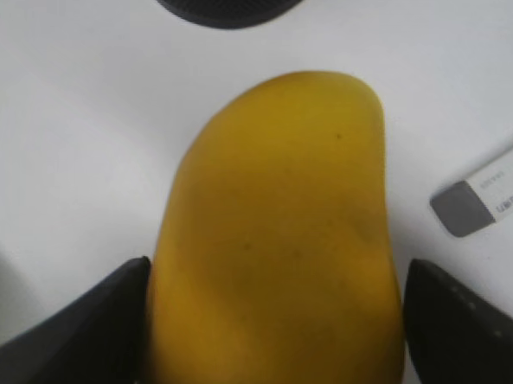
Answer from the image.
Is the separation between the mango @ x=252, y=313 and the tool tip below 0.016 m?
no
